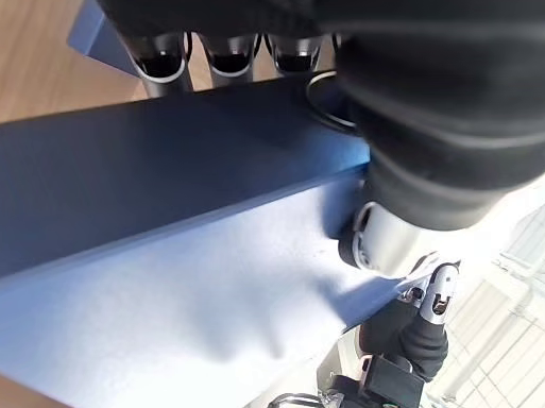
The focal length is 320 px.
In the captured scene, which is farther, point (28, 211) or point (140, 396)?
point (140, 396)

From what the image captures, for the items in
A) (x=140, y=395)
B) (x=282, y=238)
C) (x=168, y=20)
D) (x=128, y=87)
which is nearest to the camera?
(x=168, y=20)

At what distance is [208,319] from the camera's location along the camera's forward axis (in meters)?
0.109

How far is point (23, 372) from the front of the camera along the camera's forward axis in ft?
0.260

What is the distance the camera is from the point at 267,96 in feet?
0.310

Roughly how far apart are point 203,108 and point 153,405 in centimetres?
12.8

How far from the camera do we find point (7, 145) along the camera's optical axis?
6.8 centimetres

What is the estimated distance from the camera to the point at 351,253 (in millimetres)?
106

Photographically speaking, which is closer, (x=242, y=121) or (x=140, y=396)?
(x=242, y=121)

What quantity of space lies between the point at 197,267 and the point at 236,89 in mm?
52

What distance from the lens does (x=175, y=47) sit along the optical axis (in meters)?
0.092

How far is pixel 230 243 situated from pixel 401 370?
0.886 feet

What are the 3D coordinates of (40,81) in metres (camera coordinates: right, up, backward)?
(-0.304, 0.161, -0.426)

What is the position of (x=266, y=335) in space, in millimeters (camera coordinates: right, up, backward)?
(-3, -60, -149)

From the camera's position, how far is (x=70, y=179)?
0.067 meters

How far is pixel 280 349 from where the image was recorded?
0.175 m

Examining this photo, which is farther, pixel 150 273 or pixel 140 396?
pixel 140 396

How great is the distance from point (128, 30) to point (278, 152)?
0.047 m

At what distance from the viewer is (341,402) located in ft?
0.871

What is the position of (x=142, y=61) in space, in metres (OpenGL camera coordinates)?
(-0.039, 0.043, -0.096)

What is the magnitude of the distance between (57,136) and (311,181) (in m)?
0.057

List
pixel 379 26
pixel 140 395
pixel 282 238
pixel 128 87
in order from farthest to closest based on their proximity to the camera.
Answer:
pixel 128 87, pixel 140 395, pixel 282 238, pixel 379 26

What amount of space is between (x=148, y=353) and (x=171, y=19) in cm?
9.6
